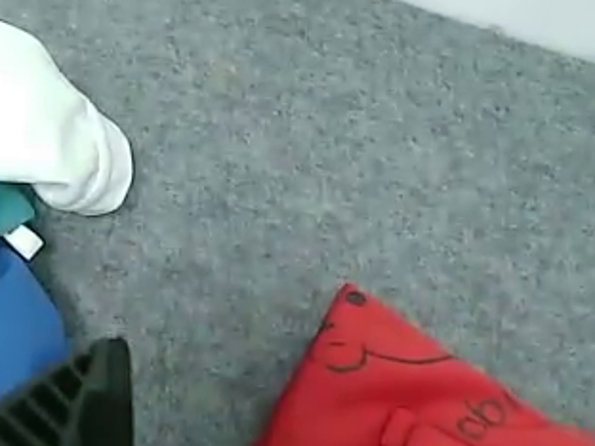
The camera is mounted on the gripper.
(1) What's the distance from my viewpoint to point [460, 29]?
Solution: 54.5 cm.
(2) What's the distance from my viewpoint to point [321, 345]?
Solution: 37.7 cm.
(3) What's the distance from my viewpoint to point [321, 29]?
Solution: 50.2 cm.
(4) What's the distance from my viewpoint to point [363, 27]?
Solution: 51.5 cm.
